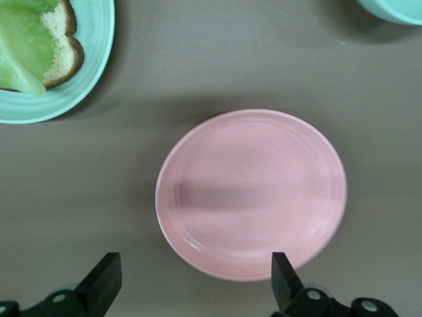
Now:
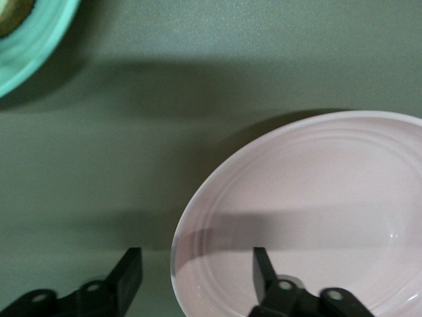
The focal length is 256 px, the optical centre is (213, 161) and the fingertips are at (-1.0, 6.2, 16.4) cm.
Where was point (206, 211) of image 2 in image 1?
[174, 187]
